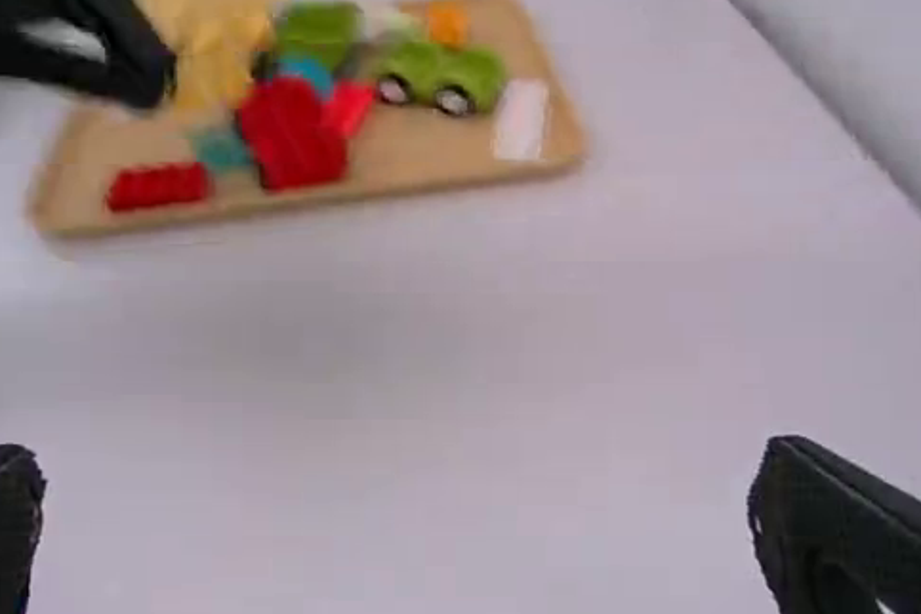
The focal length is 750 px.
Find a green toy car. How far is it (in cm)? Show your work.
Pixel: (460, 81)
Opposite edges: (376, 68), (503, 86)
Span in pixels = √((503 - 376)² + (86 - 68)²) = 128 px
Real span ≈ 9.5 cm
Depth = focal length × real span / span in pixels = 750 × 9.5 / 128 = 55.7 cm
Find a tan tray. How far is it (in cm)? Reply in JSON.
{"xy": [409, 151], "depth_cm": 52.5}
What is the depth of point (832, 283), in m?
0.403
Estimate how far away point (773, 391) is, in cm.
35.5
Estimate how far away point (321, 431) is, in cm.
36.2
